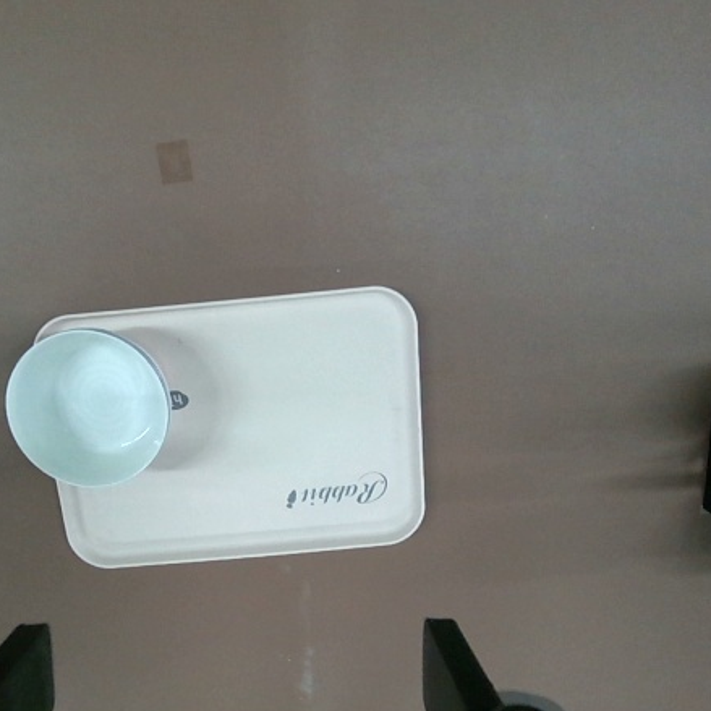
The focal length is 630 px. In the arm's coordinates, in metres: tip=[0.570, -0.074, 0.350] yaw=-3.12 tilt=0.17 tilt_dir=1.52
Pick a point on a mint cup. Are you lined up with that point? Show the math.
Mint cup: at (86, 395)
Spot straight below the gripper: (272, 360)
Offset right in the image ≈ -0.147 m
Offset up in the image ≈ -0.023 m
Image right, in the arm's axes = (cos(yaw), sin(yaw)) = (cos(-3.12), sin(-3.12)) = (-1.000, -0.022)
Image up, in the arm's axes = (-sin(yaw), cos(yaw)) = (0.022, -1.000)
Move = offset right * image right + offset up * image up = -0.147 * (-1.000, -0.022) + (-0.023) * (0.022, -1.000) = (0.146, 0.026) m
New position = tip + move = (0.570, -0.074) + (0.146, 0.026) = (0.716, -0.048) m
Distance to move = sqrt(0.146^2 + 0.026^2) = 0.148 m
Lined up (within 0.02 m)? 0.148 >= 0.02, so no
